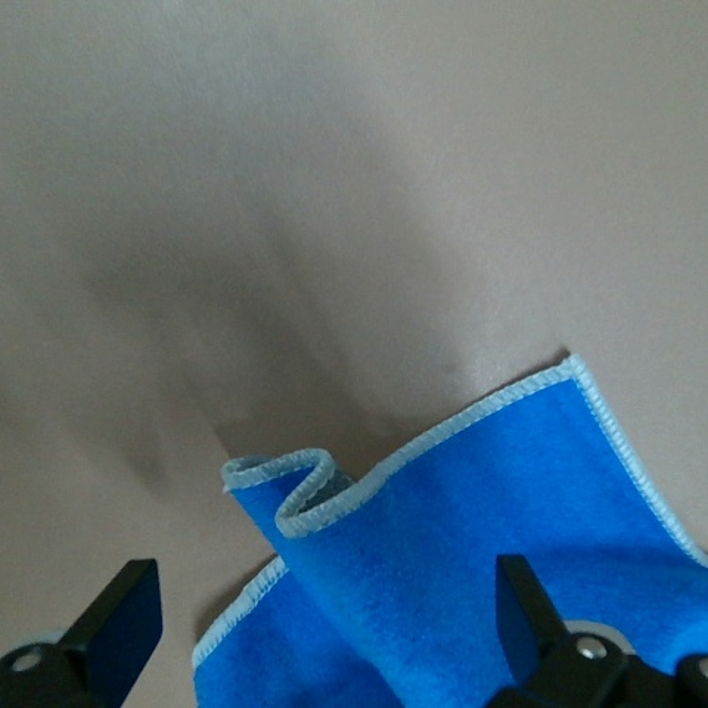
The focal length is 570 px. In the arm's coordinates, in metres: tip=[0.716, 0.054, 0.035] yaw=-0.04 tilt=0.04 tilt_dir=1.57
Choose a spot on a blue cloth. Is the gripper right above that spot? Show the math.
Blue cloth: at (372, 608)
Spot straight below the gripper: (331, 555)
Gap right in the image ≈ 0.012 m
Gap up in the image ≈ -0.018 m
Image right, in the arm's axes = (cos(yaw), sin(yaw)) = (cos(-0.04), sin(-0.04)) = (0.999, -0.040)
Image up, in the arm's axes = (-sin(yaw), cos(yaw)) = (0.040, 0.999)
Move = gap right × image right + gap up × image up = 0.012 × (0.999, -0.040) + (-0.018) × (0.040, 0.999) = (0.011, -0.018) m
Target = tip + move = (0.716, 0.054) + (0.011, -0.018) = (0.727, 0.036) m
Length of the move = √(0.011² + (-0.018)²) = 0.021 m
Lined up (within 0.02 m)? 0.021 ≥ 0.02, so no
